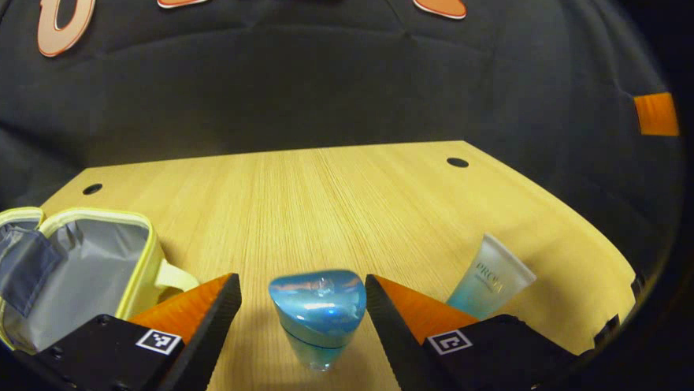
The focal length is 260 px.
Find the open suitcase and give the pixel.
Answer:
[59,273]

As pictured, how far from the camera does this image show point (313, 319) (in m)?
0.10

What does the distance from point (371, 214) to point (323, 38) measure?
38.5 centimetres

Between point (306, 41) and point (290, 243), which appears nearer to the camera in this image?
point (290, 243)

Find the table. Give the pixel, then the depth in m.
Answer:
[335,198], 0.407 m

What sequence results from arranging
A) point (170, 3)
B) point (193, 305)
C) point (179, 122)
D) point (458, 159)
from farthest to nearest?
1. point (458, 159)
2. point (179, 122)
3. point (170, 3)
4. point (193, 305)

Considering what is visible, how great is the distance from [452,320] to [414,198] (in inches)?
13.00

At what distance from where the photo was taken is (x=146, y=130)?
419mm

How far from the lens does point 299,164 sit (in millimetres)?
509

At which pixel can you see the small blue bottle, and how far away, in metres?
(317, 314), 0.102 metres

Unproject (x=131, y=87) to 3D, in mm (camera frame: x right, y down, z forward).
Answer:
(-445, -254, 337)

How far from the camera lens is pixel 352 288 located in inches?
4.50

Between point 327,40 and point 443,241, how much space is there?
17.76 inches

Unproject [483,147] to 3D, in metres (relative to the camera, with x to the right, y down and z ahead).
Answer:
(0.440, -0.158, 0.706)

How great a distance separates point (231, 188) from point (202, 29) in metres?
0.36

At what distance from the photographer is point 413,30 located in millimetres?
437

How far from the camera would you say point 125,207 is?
0.33m

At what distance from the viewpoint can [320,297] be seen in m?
0.11

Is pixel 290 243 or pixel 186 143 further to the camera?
pixel 186 143

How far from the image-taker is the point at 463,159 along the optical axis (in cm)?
57.0
